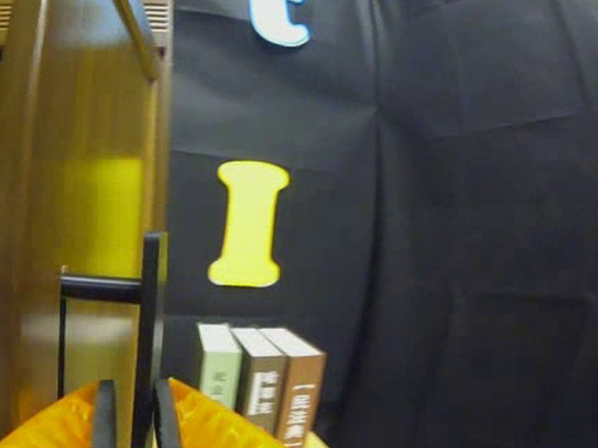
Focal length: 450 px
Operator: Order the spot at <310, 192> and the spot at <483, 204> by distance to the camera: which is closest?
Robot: That would be the spot at <483, 204>.
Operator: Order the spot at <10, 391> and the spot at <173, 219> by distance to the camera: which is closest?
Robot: That would be the spot at <10, 391>.
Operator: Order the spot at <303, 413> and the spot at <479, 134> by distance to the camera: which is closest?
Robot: That would be the spot at <303, 413>.
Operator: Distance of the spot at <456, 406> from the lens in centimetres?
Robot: It's about 86.5 cm away.
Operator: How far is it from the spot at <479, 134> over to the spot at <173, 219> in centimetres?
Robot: Straight line: 74.0 cm.
